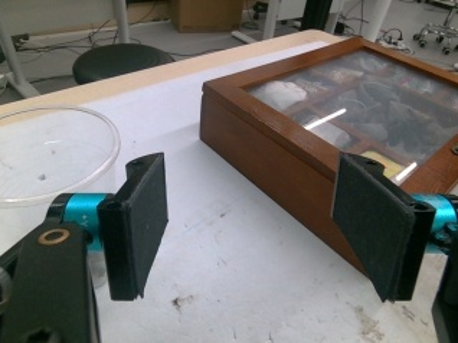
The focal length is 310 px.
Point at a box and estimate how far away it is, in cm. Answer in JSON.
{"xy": [199, 16], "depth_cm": 238.3}
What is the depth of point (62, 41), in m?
2.112
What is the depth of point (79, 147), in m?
0.167
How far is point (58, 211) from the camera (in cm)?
8.0
